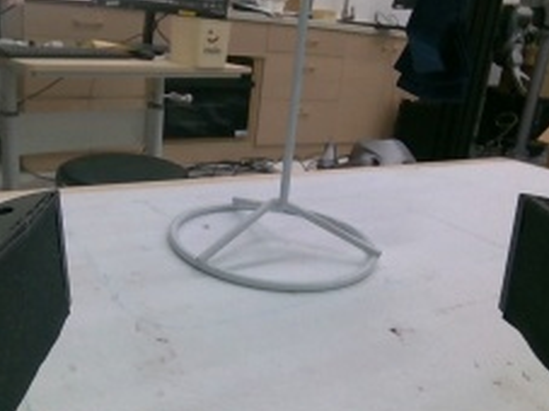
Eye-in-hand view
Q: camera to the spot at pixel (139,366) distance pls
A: 8.4 inches
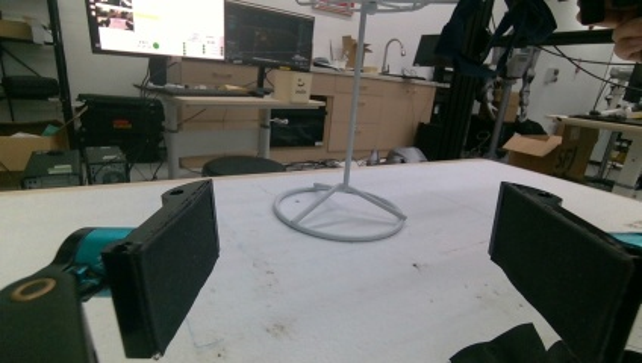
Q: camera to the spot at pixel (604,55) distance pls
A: 142.3 inches
